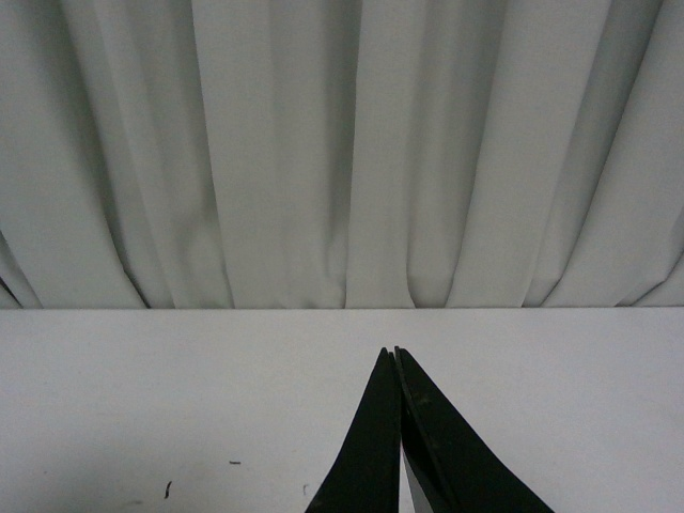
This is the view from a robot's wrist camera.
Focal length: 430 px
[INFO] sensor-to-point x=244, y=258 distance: 19.6 inches.
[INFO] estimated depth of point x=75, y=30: 15.4 inches.
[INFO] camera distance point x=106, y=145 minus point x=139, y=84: 2.7 inches.
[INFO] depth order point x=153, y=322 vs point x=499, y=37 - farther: Point x=153, y=322.
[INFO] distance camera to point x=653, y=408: 16.5 inches.
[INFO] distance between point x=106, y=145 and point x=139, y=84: 4.1 inches.
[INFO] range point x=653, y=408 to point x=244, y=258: 18.0 inches.
